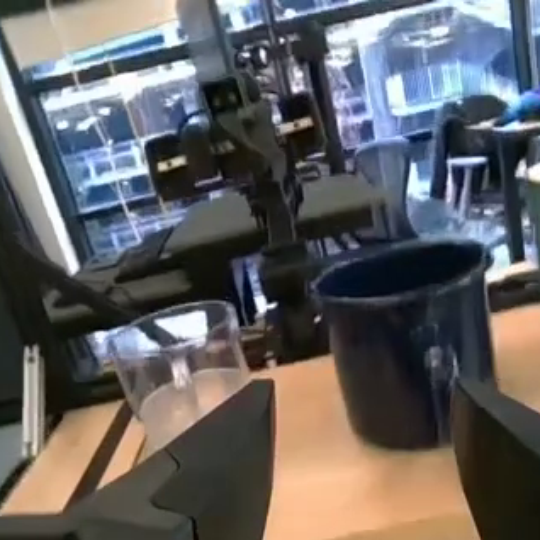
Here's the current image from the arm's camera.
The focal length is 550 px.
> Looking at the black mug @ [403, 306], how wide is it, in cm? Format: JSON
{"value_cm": 8.2}
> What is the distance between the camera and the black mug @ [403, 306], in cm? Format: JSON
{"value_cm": 25.6}
